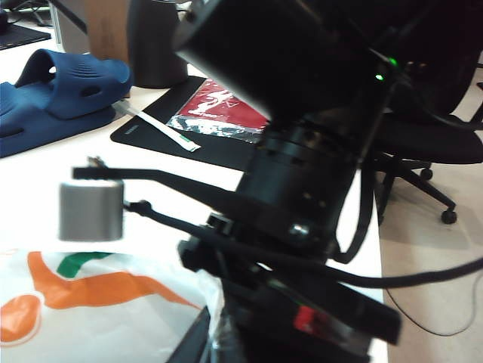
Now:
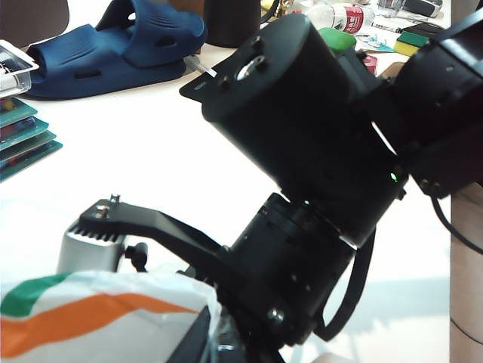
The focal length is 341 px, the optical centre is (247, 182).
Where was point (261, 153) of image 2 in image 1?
moved
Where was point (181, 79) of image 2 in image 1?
[111, 125]
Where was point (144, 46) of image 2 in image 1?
[68, 98]
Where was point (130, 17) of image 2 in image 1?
[50, 71]
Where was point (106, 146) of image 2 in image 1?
[35, 204]
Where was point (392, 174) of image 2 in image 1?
moved
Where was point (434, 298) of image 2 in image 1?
hidden
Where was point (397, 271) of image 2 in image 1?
hidden
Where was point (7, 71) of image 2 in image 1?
out of view
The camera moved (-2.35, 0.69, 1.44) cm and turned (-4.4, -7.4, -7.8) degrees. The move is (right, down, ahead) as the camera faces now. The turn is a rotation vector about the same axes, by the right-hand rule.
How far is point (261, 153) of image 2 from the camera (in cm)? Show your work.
Match in image 1: it moved, so can't triangulate
Depth by eye ~ 15.4 cm
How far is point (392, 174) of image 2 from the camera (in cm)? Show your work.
Match in image 1: it moved, so can't triangulate
Depth by eye ~ 17.1 cm
